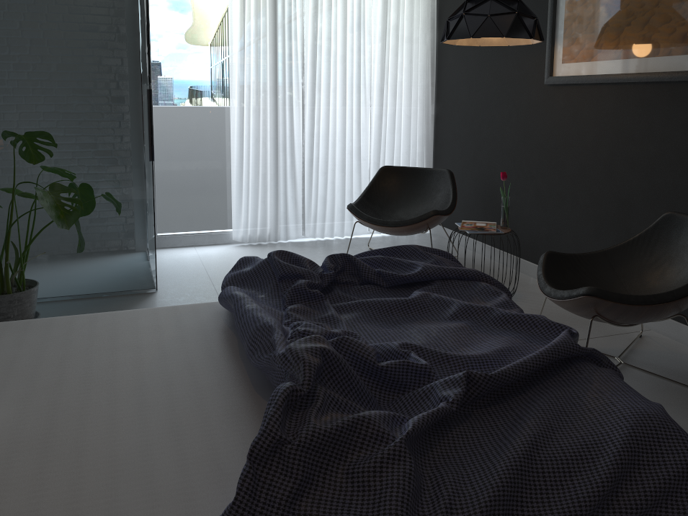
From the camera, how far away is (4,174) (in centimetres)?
365

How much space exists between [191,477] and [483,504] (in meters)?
0.60

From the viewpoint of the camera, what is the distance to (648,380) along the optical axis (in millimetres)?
2890

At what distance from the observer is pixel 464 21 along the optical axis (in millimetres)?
3494

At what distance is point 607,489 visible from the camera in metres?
1.35

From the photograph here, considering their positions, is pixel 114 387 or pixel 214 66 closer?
pixel 114 387

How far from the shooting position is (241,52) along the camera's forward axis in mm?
4946

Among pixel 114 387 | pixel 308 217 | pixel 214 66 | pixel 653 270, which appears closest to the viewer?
pixel 114 387

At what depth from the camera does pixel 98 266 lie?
12.9ft

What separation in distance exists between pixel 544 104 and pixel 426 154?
1678 millimetres

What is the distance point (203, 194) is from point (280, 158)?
710mm

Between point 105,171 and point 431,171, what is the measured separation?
246 centimetres

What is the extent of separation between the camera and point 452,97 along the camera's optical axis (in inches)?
210

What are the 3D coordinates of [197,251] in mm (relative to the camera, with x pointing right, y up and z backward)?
(-1170, 52, -5122)

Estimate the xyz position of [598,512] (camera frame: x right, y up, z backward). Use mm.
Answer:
(525, -522, -1363)

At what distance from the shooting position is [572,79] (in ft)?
12.6

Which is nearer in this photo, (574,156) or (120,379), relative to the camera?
(120,379)

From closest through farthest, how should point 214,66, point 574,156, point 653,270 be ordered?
1. point 653,270
2. point 574,156
3. point 214,66

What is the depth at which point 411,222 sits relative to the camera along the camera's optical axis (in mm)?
4433

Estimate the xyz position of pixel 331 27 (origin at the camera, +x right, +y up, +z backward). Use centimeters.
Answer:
(-11, 191, -513)

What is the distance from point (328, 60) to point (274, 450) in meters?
4.42

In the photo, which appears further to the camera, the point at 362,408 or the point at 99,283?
the point at 99,283

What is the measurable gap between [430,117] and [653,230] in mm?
2808
